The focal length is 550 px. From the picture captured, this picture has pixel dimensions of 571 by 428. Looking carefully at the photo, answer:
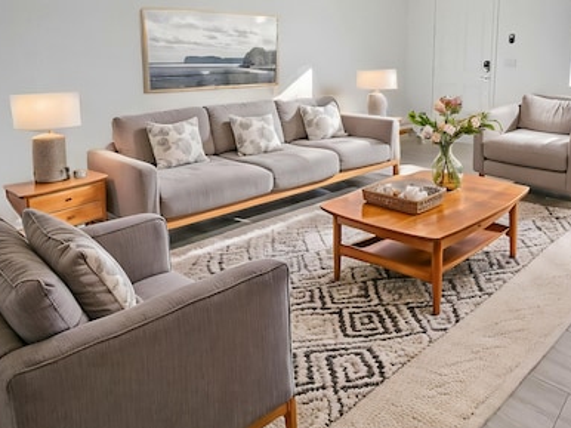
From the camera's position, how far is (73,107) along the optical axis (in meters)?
3.48

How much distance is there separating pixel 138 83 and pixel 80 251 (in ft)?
10.8

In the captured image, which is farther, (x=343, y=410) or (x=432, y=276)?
(x=432, y=276)

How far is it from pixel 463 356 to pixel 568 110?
3410 millimetres

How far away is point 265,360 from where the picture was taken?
5.62 feet

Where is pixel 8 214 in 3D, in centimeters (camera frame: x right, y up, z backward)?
(-192, 1, -402)

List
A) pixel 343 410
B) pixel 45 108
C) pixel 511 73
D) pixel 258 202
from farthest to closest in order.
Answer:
pixel 511 73 > pixel 258 202 > pixel 45 108 > pixel 343 410

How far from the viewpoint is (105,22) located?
4.27 m

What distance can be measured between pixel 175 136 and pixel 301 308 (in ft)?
6.36

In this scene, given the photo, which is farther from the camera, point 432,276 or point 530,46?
point 530,46

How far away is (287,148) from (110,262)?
127 inches

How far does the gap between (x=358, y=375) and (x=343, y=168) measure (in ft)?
9.01

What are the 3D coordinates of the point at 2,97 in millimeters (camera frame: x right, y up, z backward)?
(-1893, 792, -3838)

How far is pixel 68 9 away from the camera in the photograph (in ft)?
13.3

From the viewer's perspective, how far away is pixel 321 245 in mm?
3673

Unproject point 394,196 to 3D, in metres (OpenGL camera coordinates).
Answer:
(0.61, 0.10, -3.03)

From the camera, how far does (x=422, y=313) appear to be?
2727mm

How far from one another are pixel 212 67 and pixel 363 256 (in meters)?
2.81

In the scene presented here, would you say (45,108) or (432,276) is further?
(45,108)

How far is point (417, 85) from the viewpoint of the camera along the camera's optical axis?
7353 mm

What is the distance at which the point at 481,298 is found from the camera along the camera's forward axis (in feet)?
9.37

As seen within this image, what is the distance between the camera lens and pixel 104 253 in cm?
169

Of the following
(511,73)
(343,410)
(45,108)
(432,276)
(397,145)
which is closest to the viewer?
(343,410)
